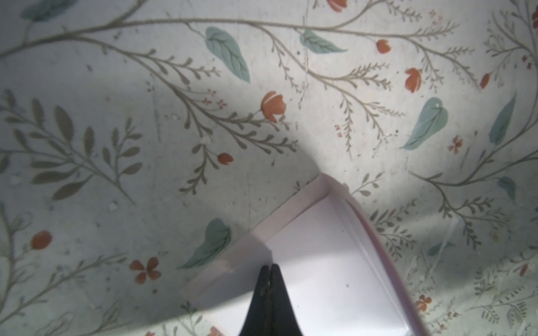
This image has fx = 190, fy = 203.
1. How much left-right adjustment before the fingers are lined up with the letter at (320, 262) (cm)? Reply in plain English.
Laterally, the letter at (320, 262) lies away from the gripper tips by 2.9 centimetres to the right.
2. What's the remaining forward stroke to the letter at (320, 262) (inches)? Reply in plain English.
Along where the gripper points, the separation between its tips and the letter at (320, 262) is 0.4 inches.
